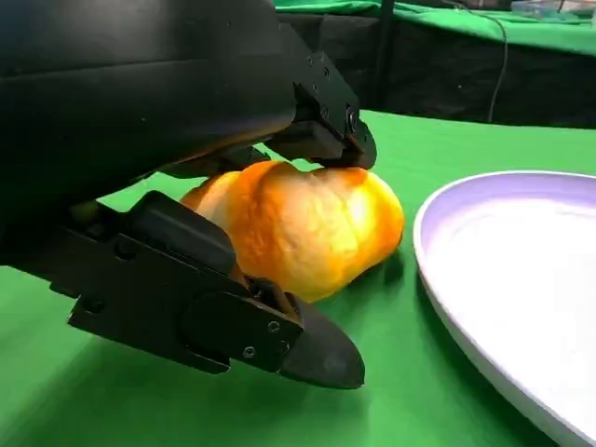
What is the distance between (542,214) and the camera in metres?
0.212

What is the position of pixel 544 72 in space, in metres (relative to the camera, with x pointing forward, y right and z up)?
(0.681, 0.453, 0.289)

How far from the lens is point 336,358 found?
0.099 m

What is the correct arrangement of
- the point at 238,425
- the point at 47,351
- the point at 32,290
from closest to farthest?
1. the point at 238,425
2. the point at 47,351
3. the point at 32,290

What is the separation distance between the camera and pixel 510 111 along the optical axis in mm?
731

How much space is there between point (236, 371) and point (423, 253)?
8.4 cm

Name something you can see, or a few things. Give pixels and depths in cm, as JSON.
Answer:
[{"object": "bread", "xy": [307, 228], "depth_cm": 12.5}]

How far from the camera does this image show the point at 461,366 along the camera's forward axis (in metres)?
0.130

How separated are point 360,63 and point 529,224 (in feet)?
2.106

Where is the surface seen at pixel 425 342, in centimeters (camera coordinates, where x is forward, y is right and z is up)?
(14.0, 4.7, -4.5)

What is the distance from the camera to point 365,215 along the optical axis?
14.0 cm

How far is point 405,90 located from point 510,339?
723 mm

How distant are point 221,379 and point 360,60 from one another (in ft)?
2.468

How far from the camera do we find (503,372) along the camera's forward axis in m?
0.104

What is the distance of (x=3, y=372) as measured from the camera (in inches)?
4.89

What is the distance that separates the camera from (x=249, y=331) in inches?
3.41

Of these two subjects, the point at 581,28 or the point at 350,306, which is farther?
the point at 581,28

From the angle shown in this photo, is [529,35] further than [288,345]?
Yes
